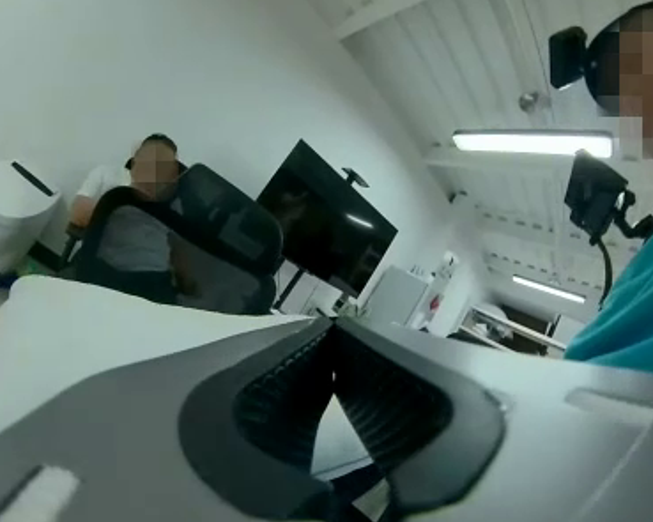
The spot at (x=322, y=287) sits 242.4 centimeters from the camera.
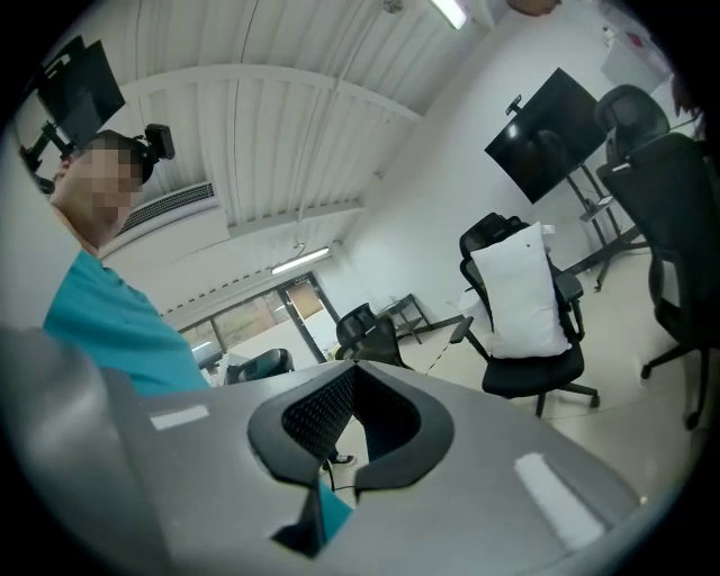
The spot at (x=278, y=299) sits 364.4 centimeters from the camera.
